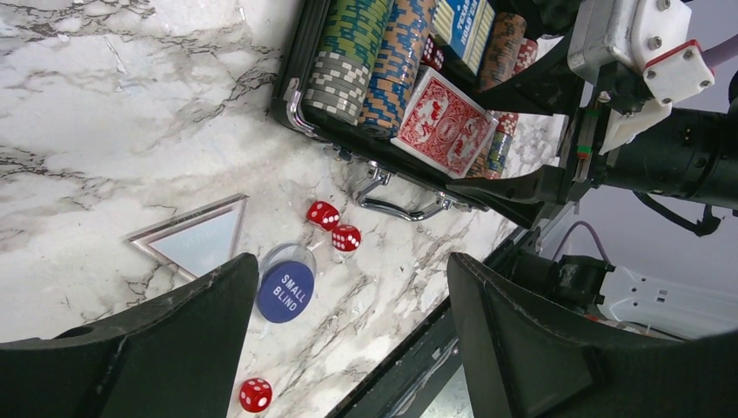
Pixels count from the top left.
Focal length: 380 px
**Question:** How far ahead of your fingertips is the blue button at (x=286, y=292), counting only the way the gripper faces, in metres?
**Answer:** Approx. 0.053 metres.

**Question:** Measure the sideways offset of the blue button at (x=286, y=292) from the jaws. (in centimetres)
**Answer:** Something like 5.6 centimetres to the left.

